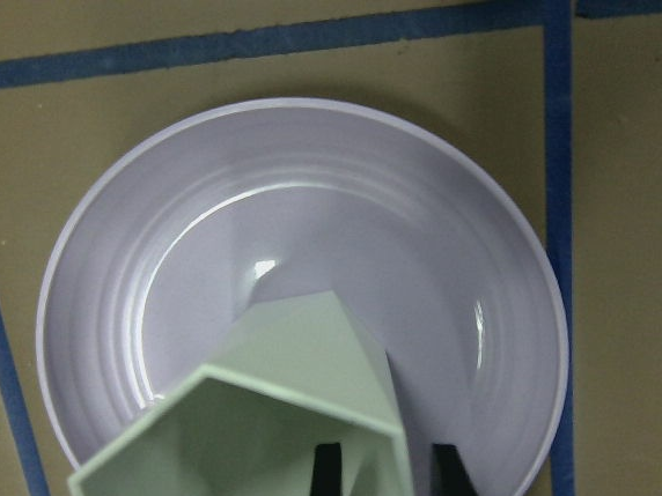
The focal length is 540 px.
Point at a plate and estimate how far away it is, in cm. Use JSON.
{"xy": [271, 199], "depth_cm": 20.7}
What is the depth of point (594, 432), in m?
0.230
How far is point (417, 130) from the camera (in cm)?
18.3
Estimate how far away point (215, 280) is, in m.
0.216
